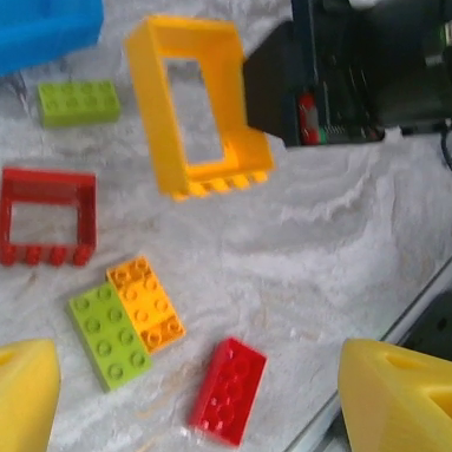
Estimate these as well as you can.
Operator: Keeping the red brick seen at (228,387) where it is, which way must the orange brick seen at (149,301) be moved to reach it, right or left?
Robot: Right
Operator: If the fingers spread to 2 cm, is the red brick seen at (228,387) too wide for them?
Robot: Yes
Operator: To reach the red brick seen at (228,387), does the lime brick seen at (111,332) need to go left or right, judging by the image?
Robot: Right
Operator: To drag the red brick seen at (228,387) across to the orange brick seen at (149,301), does it go up or down in the image?
Robot: Up
Operator: Is the orange brick seen at (149,301) small enough across to fit between gripper fingers set to 2 cm?
Robot: No
